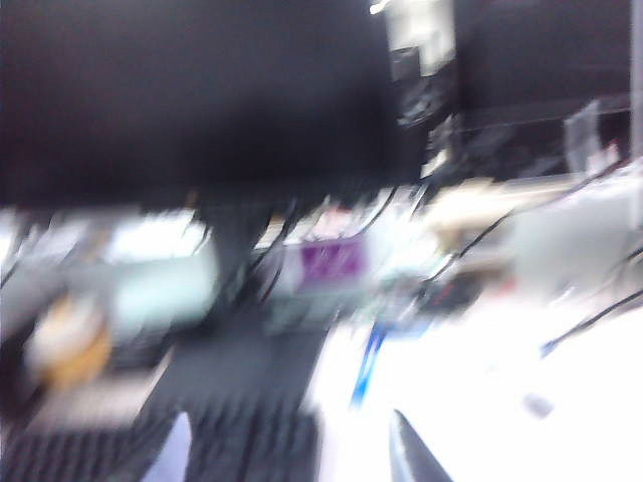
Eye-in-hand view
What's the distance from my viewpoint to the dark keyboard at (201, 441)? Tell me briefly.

About 476 mm.

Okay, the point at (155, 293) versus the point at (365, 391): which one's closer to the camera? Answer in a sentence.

The point at (365, 391) is closer.

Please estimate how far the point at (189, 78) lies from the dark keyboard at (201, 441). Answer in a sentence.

The distance is about 390 mm.

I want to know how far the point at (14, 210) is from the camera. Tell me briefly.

589 mm from the camera.

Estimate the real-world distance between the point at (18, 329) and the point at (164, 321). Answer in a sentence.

They're about 213 mm apart.

